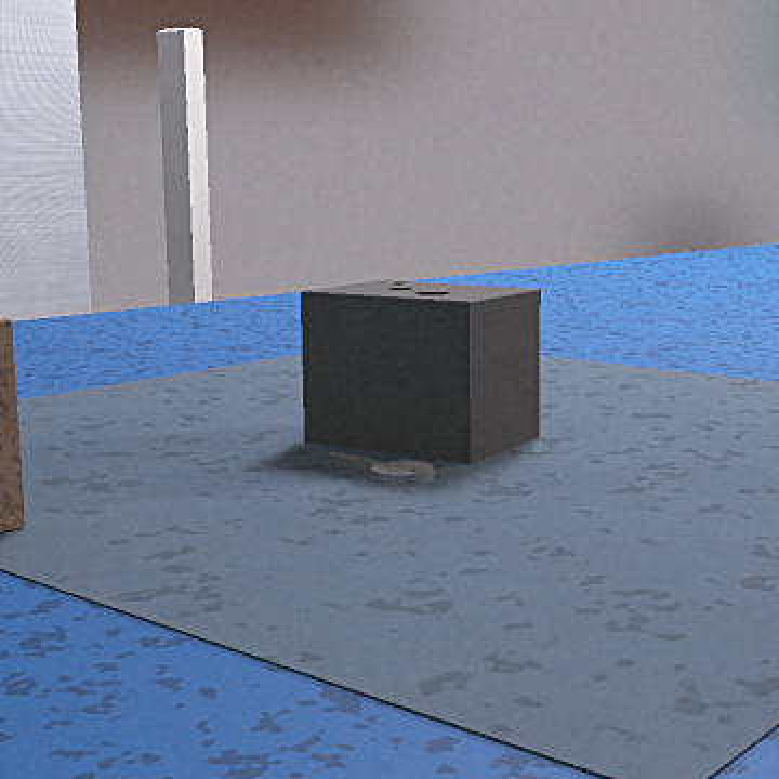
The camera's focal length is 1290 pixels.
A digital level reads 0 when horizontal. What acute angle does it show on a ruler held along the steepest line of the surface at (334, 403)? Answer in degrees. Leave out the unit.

90

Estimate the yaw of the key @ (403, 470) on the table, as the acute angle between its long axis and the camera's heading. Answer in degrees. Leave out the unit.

52

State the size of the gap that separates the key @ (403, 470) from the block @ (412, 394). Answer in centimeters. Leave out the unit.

1.6

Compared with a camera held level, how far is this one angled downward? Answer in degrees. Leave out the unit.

10

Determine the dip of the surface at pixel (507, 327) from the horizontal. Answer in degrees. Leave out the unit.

90

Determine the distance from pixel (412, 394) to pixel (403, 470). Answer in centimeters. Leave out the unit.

3.7

